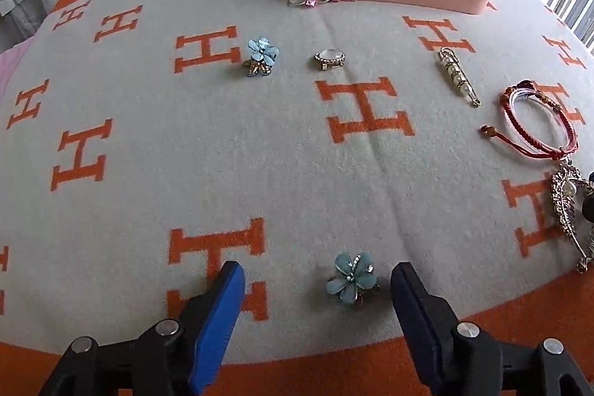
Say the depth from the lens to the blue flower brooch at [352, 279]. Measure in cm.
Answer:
~12.2 centimetres
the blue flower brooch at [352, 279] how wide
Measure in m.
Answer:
~0.019 metres
